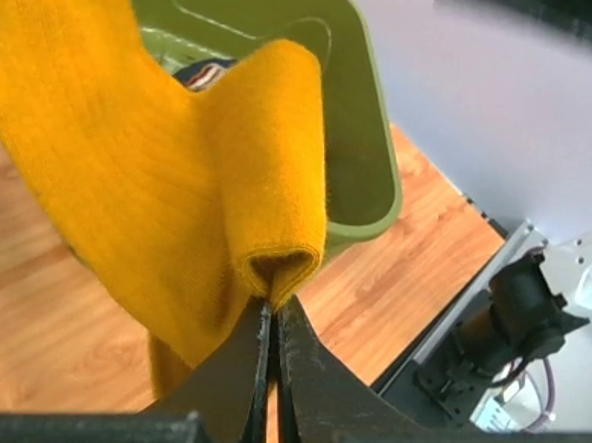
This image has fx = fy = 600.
<question>Depth estimate for the mustard sock at (84, 128), please.</question>
<answer>around 15.9 centimeters</answer>
<question>Measure the mustard sock at (84, 128) to the spot at pixel (190, 308), straight line.</question>
<answer>around 5.6 centimeters</answer>
<question>Compute the depth of the spot at pixel (190, 308) in camera coordinates.</question>
<answer>around 15.8 centimeters</answer>
<question>which is deeper the spot at pixel (102, 258) or the spot at pixel (490, 151)</question>
<answer>the spot at pixel (490, 151)</answer>
<question>What is the depth value of the spot at pixel (576, 0)?</question>
<answer>around 16.7 centimeters</answer>
<question>Of the spot at pixel (445, 350) and the spot at pixel (17, 113), which lies nearer to the camera?</question>
<answer>the spot at pixel (17, 113)</answer>
